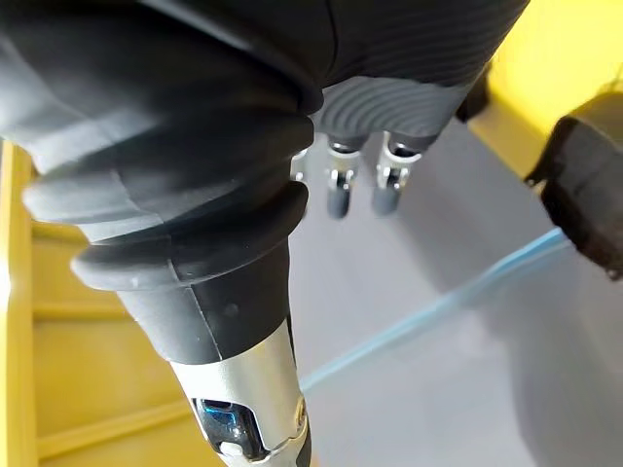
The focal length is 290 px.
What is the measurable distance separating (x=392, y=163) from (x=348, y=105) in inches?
2.76

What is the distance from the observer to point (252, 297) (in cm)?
7.6

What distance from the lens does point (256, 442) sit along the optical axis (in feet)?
0.32

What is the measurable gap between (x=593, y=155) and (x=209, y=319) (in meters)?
0.30

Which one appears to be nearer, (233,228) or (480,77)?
(233,228)

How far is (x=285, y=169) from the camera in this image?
0.223 feet

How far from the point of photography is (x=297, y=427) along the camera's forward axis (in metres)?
0.11

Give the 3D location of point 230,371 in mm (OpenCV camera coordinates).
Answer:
(-22, 36, 85)

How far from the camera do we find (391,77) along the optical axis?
88mm

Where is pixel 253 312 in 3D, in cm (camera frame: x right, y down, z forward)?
(-1.4, 1.8, 7.9)

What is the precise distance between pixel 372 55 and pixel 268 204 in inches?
1.92

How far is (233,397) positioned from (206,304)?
3.6cm

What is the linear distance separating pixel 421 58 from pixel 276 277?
7.2cm

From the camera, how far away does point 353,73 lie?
0.271 ft

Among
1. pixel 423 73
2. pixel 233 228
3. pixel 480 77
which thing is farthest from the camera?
pixel 480 77

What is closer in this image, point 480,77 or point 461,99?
point 461,99

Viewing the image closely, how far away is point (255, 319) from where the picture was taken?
3.17 inches

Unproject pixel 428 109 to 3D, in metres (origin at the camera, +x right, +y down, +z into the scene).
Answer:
(0.043, -0.048, 0.103)

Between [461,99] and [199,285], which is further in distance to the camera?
[461,99]

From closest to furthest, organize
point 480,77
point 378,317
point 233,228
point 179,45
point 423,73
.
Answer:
1. point 179,45
2. point 233,228
3. point 423,73
4. point 480,77
5. point 378,317

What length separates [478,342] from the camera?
22.53 inches

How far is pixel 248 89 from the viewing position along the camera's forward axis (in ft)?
0.18

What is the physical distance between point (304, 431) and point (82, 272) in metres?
0.10
